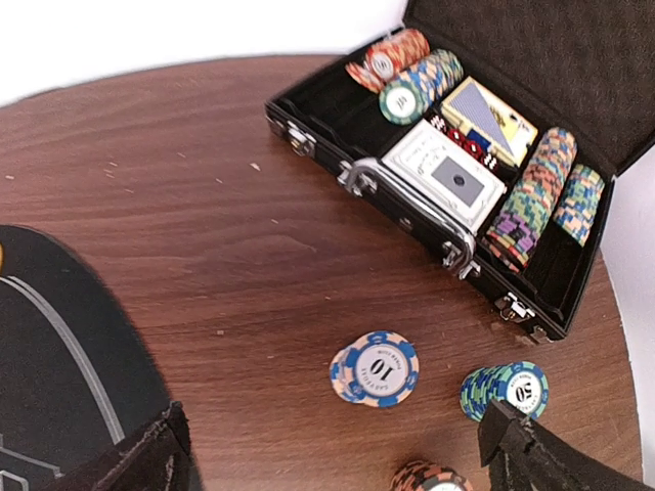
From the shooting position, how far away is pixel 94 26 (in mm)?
277

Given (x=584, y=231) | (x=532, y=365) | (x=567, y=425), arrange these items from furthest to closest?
1. (x=584, y=231)
2. (x=567, y=425)
3. (x=532, y=365)

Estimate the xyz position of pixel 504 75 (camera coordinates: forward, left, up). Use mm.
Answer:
(306, -181, 177)

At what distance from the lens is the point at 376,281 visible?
0.246 meters

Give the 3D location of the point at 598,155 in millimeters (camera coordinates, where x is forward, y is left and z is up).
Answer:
(278, -275, 90)

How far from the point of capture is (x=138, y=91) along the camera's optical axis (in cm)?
30.8

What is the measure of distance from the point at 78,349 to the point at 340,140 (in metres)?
0.252

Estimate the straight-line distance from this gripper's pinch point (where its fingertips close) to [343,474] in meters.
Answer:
0.135

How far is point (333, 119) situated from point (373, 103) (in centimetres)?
3.9

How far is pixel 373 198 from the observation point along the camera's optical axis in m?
0.262

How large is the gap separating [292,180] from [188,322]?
13.5 cm

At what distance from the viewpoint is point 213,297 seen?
0.754 ft

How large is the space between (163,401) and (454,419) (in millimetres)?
197

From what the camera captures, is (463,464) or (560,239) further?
(560,239)

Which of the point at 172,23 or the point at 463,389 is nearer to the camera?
the point at 463,389

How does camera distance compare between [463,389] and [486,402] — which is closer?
[486,402]

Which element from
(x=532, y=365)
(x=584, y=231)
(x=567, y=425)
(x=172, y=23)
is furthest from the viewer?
(x=172, y=23)

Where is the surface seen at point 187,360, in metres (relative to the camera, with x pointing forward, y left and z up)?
(0.210, 0.097, -0.079)

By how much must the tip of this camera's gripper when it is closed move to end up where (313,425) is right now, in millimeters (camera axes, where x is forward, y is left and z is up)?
(109, 14, -62)

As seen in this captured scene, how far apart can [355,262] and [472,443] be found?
0.517 ft

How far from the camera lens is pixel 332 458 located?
193 millimetres

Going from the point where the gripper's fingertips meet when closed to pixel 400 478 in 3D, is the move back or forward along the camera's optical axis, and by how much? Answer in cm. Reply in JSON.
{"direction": "forward", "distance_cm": 9.1}

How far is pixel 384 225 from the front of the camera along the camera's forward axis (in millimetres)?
265

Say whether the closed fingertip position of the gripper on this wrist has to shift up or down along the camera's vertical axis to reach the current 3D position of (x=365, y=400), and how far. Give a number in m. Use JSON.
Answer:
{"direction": "down", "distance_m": 0.026}

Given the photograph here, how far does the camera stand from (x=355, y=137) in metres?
0.284

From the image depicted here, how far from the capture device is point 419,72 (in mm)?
291

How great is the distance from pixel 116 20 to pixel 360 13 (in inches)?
11.02
